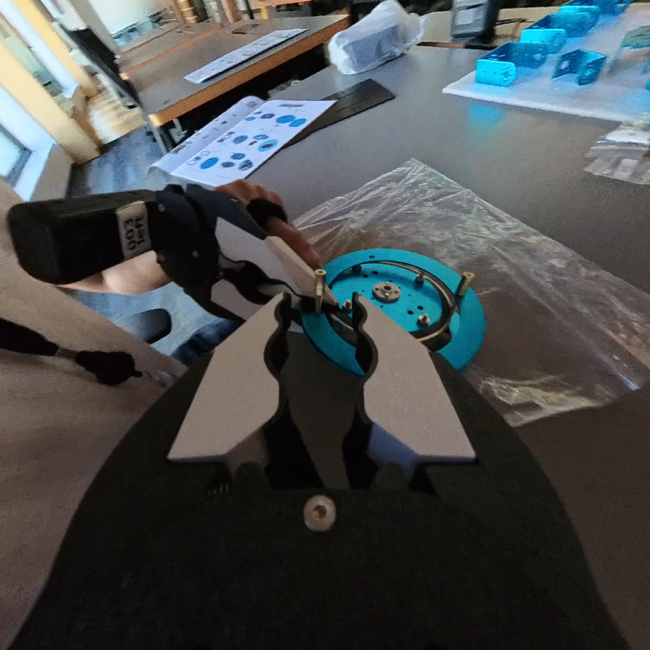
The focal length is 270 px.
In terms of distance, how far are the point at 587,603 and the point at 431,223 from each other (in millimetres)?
284

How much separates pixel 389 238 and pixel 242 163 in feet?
1.13

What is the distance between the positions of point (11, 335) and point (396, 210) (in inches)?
13.68

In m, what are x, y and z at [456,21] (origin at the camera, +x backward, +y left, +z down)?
(-0.526, -0.254, -0.585)

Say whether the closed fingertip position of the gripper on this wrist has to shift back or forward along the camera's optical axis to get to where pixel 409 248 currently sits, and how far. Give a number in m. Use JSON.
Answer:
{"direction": "forward", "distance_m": 0.113}

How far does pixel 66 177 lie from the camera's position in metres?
3.15

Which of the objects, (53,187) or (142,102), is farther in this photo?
(53,187)

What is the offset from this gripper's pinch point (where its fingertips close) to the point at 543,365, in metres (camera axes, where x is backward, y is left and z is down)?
(-0.025, -0.143, 0.041)

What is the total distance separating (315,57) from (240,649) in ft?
4.78

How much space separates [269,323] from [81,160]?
5.11 metres

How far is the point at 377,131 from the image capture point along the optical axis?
1.364ft

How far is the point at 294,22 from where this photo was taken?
3.698ft

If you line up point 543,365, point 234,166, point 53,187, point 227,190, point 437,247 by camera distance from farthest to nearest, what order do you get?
point 53,187 → point 234,166 → point 437,247 → point 227,190 → point 543,365

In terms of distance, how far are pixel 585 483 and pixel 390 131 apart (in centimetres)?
45.6

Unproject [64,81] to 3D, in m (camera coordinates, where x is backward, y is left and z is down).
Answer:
(-4.381, 4.185, -3.918)

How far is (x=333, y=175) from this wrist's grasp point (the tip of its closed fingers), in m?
0.30

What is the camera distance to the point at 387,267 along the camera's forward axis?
21.4cm

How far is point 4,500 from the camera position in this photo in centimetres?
15.3

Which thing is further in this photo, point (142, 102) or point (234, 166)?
point (142, 102)

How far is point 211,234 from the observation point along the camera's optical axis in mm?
201

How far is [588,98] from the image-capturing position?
12.45 inches

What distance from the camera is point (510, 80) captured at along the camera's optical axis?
371 millimetres

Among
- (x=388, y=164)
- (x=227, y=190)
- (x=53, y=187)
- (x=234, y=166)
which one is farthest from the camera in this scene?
(x=53, y=187)

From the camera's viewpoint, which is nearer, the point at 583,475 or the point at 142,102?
the point at 583,475

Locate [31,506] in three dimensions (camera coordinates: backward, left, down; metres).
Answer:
(-0.161, 0.173, 0.107)

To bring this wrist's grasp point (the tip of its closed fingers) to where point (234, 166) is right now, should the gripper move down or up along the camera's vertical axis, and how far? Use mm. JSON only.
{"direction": "up", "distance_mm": 263}

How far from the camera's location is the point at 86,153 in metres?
3.50
